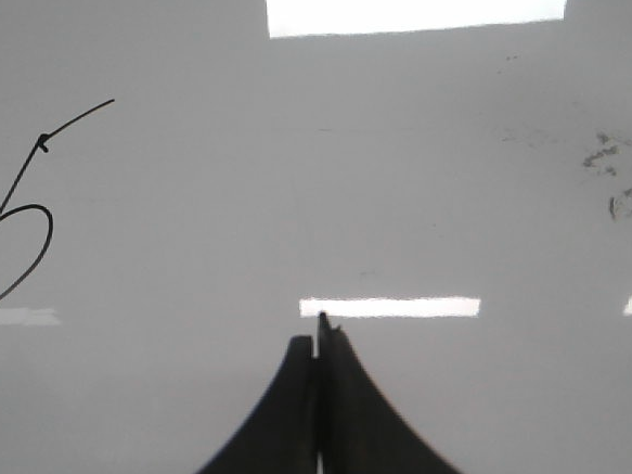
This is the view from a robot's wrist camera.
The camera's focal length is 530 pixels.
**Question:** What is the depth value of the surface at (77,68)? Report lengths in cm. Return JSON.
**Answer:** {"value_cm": 38.3}

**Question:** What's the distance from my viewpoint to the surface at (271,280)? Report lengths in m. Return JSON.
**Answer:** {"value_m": 0.345}

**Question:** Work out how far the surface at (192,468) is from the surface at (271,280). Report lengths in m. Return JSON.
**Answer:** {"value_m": 0.120}

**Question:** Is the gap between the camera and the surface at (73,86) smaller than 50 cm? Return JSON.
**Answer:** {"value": true}

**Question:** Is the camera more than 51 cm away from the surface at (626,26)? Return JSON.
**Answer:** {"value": false}

